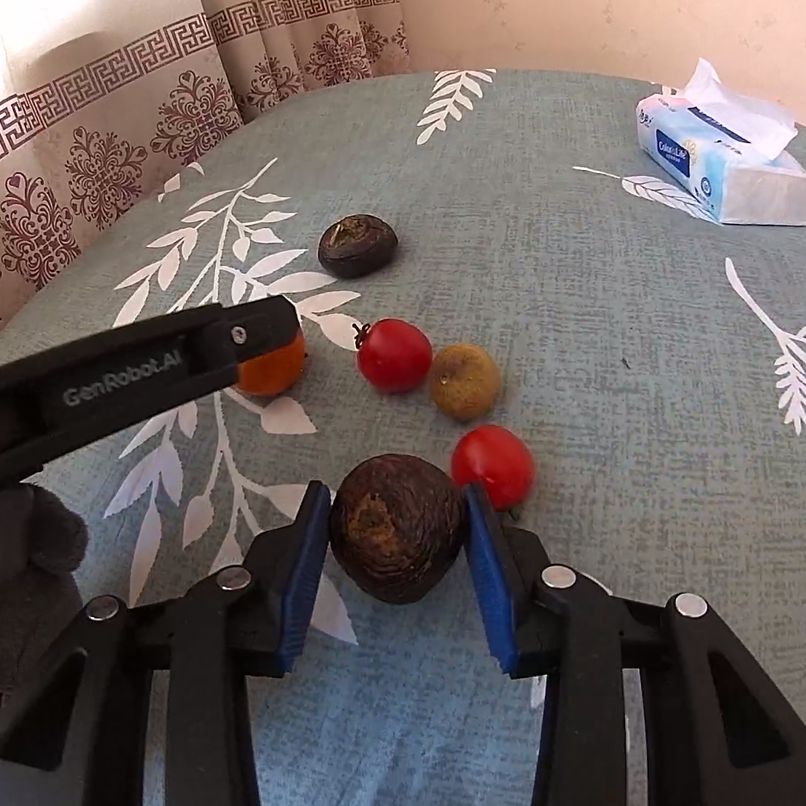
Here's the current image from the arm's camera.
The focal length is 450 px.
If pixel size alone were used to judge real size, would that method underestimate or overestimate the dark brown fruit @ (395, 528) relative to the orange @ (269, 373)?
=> overestimate
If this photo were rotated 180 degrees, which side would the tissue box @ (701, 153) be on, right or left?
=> left
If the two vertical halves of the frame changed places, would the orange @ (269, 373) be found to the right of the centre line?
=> yes
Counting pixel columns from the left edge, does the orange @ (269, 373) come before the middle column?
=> yes
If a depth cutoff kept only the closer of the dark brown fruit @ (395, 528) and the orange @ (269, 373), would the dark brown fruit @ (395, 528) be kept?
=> yes
